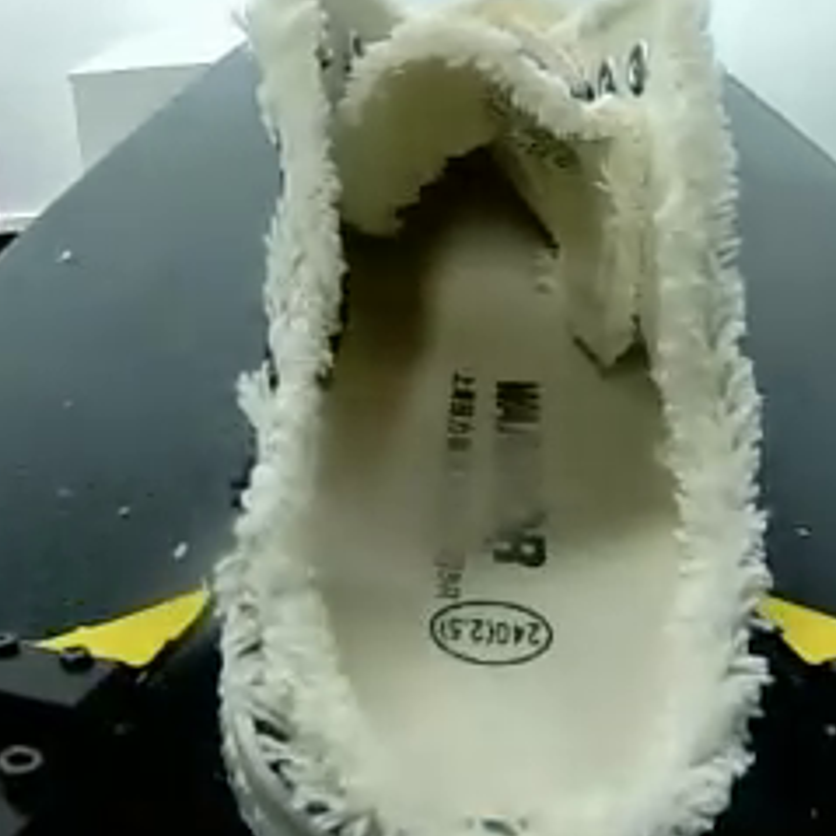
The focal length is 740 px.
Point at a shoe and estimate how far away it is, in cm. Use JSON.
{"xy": [494, 564], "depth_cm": 11.3}
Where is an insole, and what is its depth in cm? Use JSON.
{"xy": [494, 484], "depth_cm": 12.9}
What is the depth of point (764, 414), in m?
0.186
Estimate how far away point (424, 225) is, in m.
0.181
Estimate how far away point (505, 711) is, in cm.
8.8
